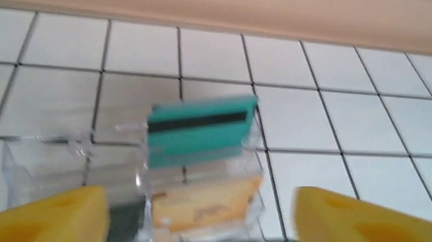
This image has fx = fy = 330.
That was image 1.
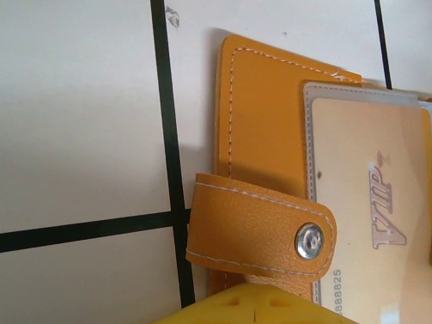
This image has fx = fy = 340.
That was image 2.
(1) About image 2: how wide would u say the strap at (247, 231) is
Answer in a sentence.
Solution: The strap at (247, 231) measures 2.0 centimeters across.
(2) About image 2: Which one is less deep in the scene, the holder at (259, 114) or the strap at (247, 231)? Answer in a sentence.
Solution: Weighing the holder at (259, 114) against the strap at (247, 231) for camera distance, the nearer is the strap.
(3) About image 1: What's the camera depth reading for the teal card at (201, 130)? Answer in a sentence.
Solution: Looking through the camera, the teal card at (201, 130) is about 26.4 centimeters away.
